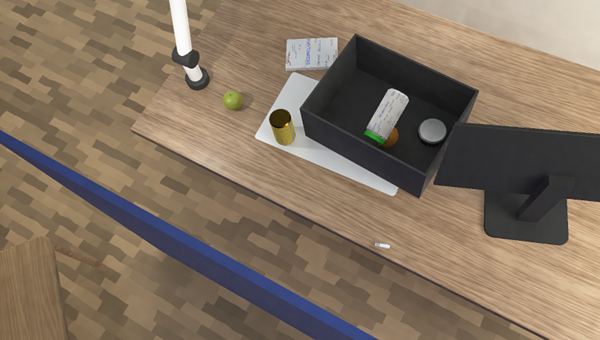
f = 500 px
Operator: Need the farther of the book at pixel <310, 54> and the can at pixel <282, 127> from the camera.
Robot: book
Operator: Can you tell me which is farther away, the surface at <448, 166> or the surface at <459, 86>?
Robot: surface at <459, 86>
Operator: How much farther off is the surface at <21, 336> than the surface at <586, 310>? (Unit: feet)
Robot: 1.3
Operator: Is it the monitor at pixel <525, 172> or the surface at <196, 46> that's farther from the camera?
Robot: surface at <196, 46>
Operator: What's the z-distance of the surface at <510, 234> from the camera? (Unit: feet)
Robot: 4.5
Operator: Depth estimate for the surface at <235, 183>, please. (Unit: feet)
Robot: 5.1
